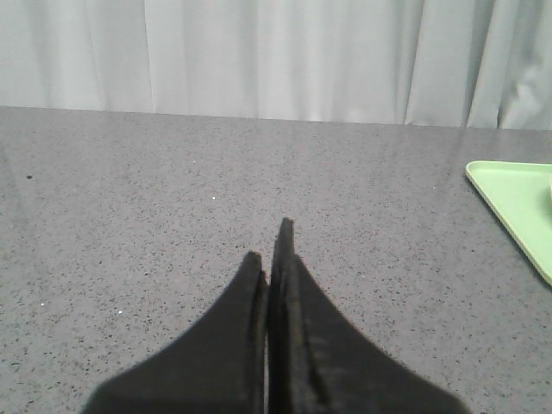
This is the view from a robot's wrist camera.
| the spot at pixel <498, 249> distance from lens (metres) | 0.44 |
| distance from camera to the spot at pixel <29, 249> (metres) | 0.41 |
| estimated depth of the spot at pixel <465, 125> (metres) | 0.76 |
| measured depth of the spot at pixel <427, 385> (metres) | 0.06 |
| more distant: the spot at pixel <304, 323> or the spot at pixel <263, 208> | spot at pixel <263, 208> |
